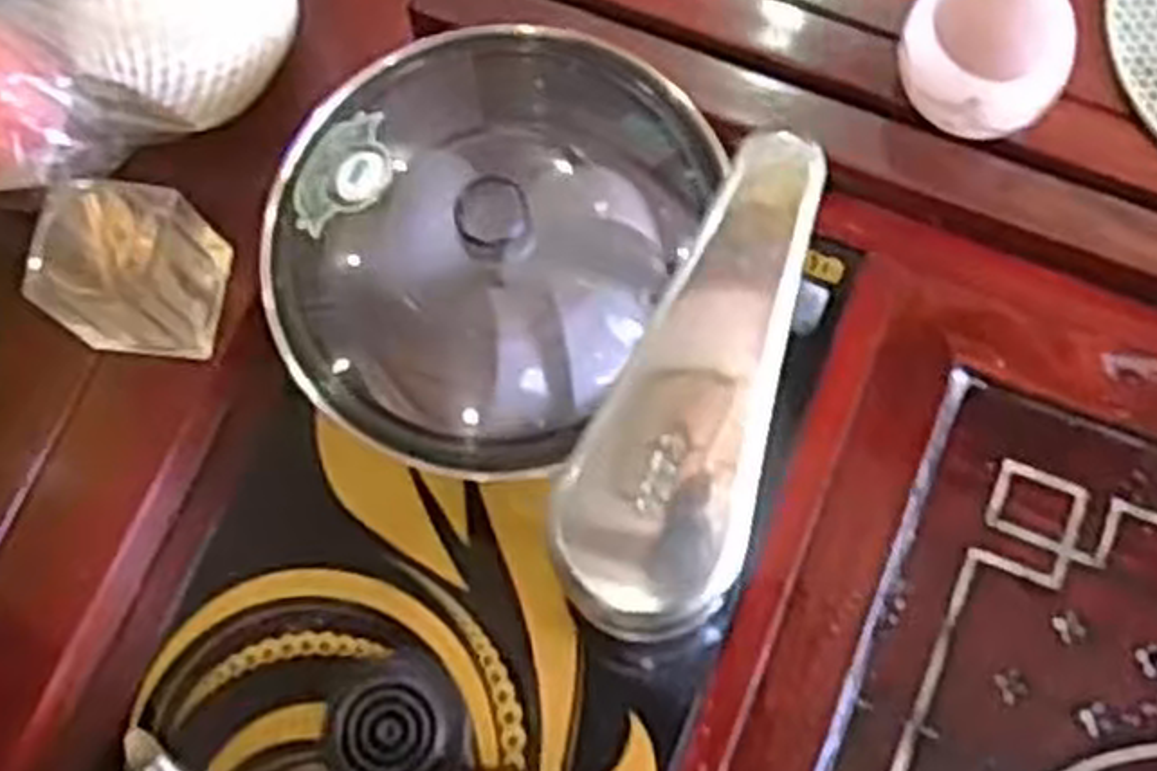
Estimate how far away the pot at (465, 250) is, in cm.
51.1
